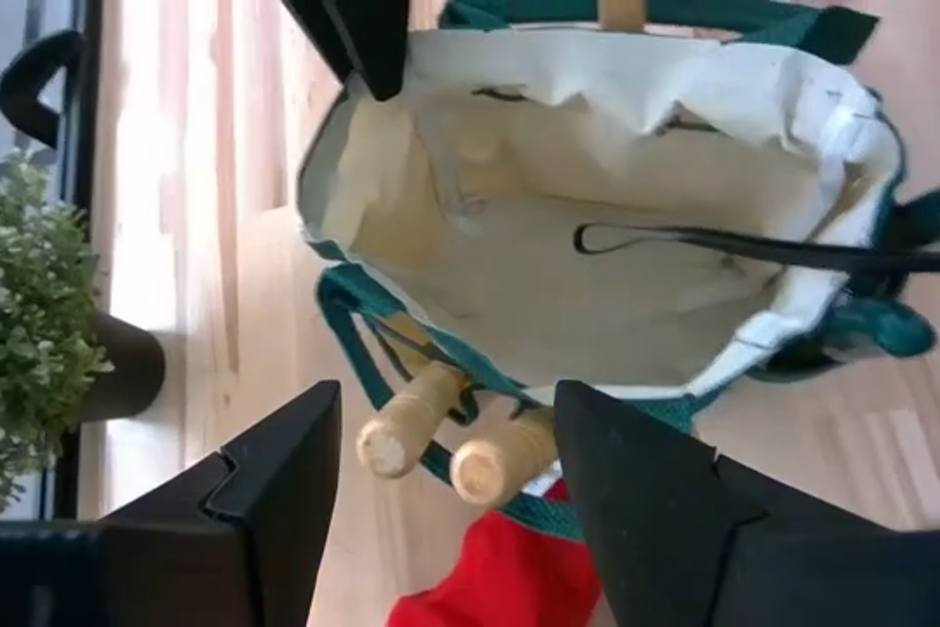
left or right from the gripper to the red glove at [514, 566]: Right
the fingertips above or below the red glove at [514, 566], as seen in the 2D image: Above
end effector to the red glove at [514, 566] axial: 9 centimeters
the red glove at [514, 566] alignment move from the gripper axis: 4 centimeters to the right, 12 centimeters down
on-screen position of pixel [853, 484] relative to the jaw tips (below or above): Below
